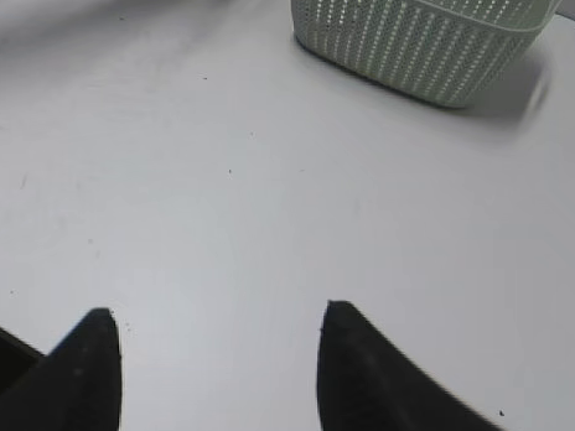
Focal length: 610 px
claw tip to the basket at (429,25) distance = 39.5 centimetres
